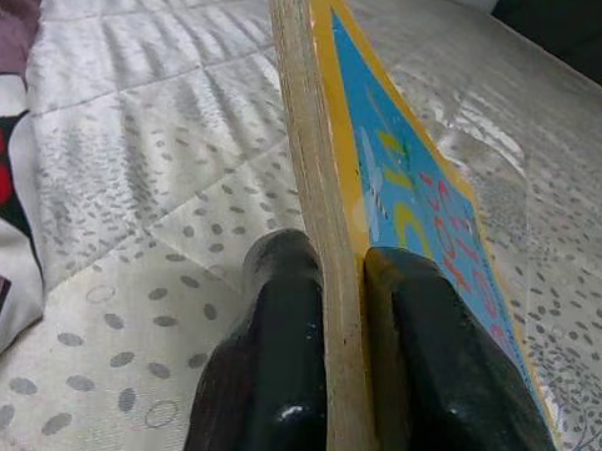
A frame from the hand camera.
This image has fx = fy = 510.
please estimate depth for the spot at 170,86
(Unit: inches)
12.9in, roughly.
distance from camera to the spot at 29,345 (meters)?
I'd say 0.149m.
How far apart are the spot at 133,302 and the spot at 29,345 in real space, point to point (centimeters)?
About 3.7cm, straight-line.
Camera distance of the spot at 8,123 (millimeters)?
203mm, roughly.
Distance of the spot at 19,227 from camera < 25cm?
yes
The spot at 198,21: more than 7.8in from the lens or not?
yes
